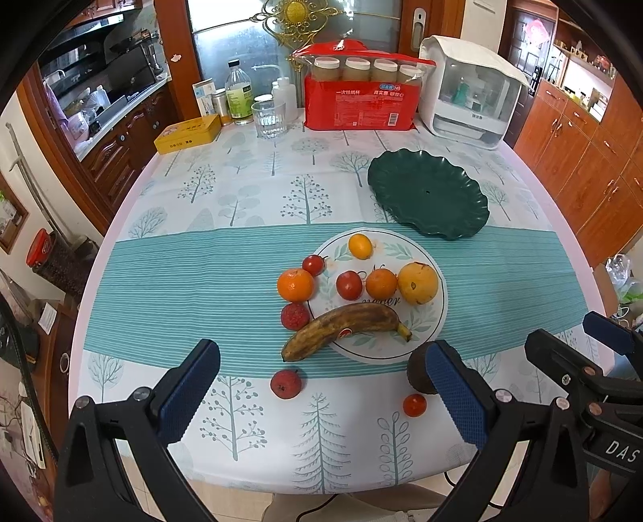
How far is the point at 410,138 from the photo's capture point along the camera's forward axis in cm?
53.7

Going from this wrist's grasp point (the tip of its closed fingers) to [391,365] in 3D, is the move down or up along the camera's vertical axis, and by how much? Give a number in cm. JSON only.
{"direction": "down", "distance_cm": 7.7}

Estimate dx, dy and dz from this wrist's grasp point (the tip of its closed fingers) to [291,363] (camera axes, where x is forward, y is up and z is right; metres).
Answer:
(0.145, -0.073, -0.033)

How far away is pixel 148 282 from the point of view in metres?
0.33

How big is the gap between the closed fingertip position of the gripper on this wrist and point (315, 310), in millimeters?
180

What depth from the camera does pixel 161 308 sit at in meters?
0.31

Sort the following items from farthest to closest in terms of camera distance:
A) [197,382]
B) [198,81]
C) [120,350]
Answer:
1. [198,81]
2. [120,350]
3. [197,382]

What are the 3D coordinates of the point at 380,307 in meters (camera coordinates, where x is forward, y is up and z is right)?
(0.279, -0.042, 0.070)

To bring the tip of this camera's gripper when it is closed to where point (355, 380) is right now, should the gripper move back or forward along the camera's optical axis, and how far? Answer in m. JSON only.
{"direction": "forward", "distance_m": 0.134}

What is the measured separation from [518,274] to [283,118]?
1.990 ft

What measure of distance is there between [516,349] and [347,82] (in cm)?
59.4

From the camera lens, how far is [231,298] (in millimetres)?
319

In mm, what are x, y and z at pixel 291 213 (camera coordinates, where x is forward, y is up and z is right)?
(396, 95, -47)

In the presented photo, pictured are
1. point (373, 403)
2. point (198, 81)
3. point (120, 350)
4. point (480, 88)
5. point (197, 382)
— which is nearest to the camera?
point (197, 382)

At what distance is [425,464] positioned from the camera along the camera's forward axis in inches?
8.02

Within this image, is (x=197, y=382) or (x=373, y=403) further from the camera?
(x=373, y=403)

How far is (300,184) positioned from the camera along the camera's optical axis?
0.43m

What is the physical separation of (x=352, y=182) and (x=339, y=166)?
2.27 inches

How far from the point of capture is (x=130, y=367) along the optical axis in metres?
0.26

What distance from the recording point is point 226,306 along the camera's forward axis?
0.31 m

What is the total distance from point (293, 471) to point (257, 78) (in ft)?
2.69

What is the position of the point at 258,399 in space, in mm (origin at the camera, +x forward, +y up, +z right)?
(253, -147, -71)

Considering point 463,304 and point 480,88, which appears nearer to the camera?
point 463,304

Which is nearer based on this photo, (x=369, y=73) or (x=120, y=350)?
(x=120, y=350)

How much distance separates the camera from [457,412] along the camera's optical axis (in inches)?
2.83

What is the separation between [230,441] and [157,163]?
668 millimetres

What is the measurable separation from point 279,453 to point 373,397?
0.13 metres
